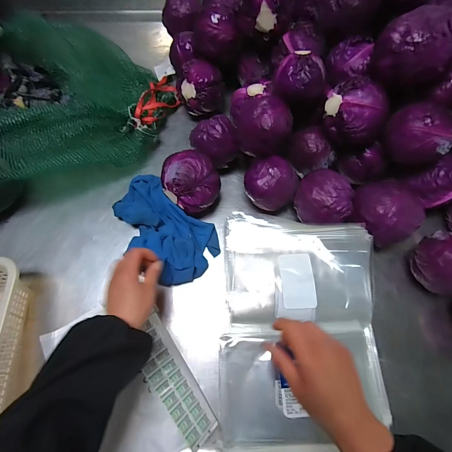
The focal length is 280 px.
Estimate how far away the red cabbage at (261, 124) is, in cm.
52.0
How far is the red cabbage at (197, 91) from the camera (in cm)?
64.7
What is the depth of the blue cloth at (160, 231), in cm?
57.2
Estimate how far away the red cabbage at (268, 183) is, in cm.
56.4
